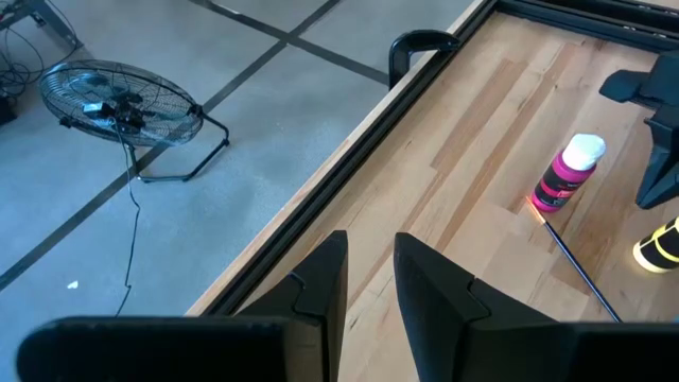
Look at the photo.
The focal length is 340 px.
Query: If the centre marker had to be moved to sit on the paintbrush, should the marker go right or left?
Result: right
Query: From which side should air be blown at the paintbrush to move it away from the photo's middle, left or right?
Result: left
